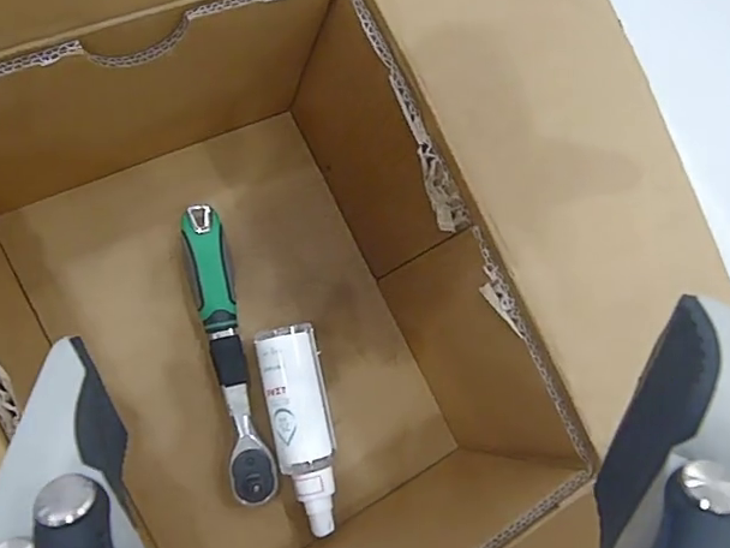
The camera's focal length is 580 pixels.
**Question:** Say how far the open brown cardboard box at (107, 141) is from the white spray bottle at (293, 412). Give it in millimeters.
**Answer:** That's roughly 200 millimeters.

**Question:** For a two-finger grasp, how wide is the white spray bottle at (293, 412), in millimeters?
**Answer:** It measures about 37 millimeters.

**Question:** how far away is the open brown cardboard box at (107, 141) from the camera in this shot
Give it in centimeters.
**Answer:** Roughly 34.5 centimeters.

